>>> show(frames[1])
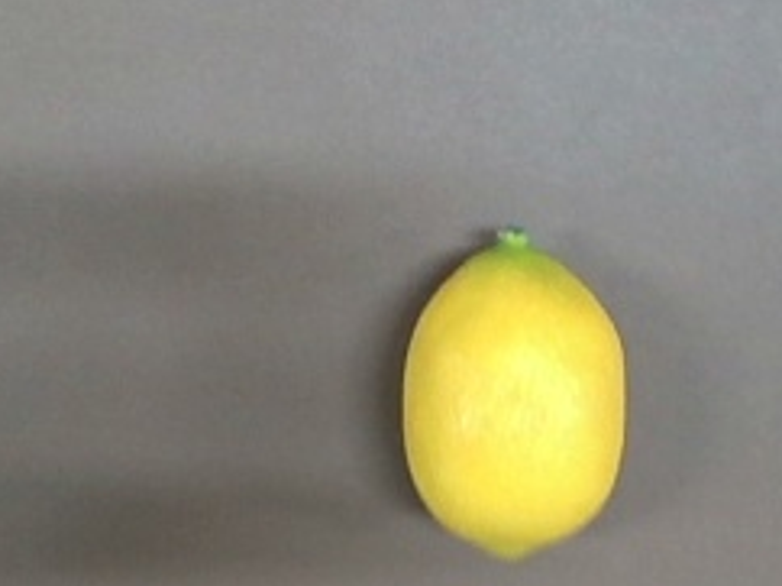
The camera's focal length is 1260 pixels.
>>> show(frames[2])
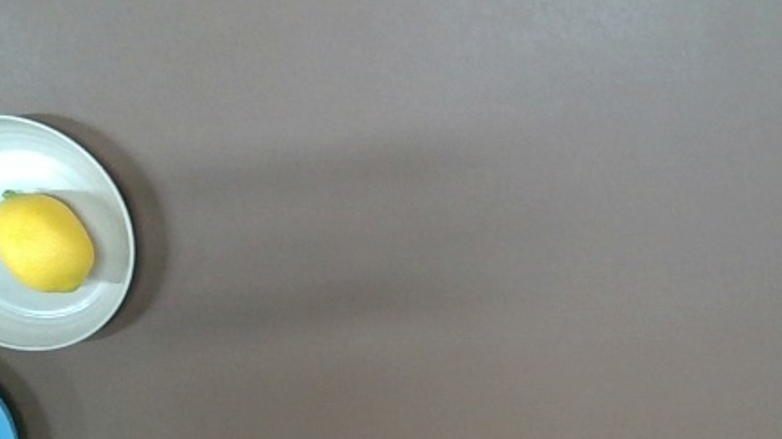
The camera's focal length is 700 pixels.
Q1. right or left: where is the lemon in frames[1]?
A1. Right.

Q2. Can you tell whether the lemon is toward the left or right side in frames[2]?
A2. Left.

